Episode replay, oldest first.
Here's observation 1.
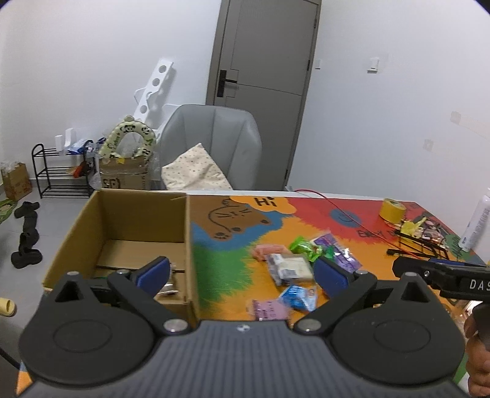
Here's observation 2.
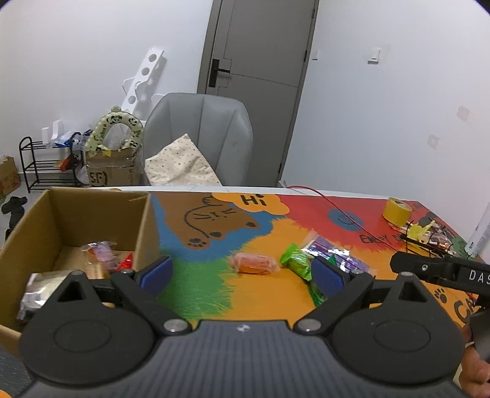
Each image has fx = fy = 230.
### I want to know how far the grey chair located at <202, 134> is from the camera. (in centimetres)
Approximately 98.5 cm.

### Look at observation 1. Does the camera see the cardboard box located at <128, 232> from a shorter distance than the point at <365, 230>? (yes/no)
Yes.

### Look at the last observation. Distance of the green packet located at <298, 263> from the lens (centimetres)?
Approximately 31.8 cm.

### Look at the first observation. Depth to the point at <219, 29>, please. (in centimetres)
Approximately 144.8 cm.

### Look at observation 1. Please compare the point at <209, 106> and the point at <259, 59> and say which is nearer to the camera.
The point at <209, 106>.

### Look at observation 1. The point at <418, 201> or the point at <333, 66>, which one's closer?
The point at <418, 201>.

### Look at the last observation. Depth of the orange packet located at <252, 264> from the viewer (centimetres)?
Approximately 31.0 cm.

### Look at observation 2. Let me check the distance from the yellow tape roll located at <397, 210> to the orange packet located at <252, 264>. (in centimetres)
Approximately 44.5 cm.

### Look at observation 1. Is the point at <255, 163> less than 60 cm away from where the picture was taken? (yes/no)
No.

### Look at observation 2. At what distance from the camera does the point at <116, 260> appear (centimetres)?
Approximately 25.1 cm.

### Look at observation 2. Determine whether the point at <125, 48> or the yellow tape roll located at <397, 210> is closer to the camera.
The yellow tape roll located at <397, 210>.

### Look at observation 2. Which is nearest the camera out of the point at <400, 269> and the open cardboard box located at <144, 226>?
The point at <400, 269>.

